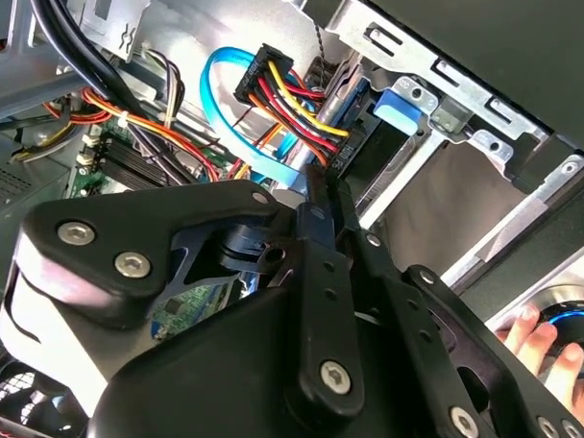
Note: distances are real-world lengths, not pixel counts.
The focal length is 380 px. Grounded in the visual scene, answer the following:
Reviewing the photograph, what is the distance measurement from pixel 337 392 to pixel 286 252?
0.05 m

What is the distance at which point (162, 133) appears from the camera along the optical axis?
0.724ft

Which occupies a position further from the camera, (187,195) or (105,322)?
(187,195)

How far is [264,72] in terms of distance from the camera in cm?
14.5

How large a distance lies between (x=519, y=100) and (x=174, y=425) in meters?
0.12

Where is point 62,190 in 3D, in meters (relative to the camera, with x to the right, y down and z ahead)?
(-0.215, -0.027, 0.355)

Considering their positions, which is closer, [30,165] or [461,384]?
[461,384]

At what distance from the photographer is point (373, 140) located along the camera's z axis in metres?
0.15

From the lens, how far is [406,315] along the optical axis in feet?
0.29

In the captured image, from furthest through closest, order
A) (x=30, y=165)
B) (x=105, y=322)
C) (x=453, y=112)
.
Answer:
(x=30, y=165)
(x=453, y=112)
(x=105, y=322)

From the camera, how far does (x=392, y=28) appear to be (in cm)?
11.3

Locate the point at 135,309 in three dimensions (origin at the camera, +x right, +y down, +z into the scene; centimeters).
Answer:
(-2.8, 1.7, 6.9)

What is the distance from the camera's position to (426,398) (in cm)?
6.9

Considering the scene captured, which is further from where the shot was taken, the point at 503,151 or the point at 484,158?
the point at 484,158

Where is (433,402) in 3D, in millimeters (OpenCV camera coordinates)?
(25, 33, 68)

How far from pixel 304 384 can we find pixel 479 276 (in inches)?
4.57

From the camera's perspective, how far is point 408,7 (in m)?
0.11

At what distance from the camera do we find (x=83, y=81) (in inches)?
10.18

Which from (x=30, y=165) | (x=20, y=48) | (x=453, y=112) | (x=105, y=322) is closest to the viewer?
(x=105, y=322)

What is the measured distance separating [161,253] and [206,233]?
22mm

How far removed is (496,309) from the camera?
0.16 metres

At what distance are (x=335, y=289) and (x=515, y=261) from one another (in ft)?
0.31

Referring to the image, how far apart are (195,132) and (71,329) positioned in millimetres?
268
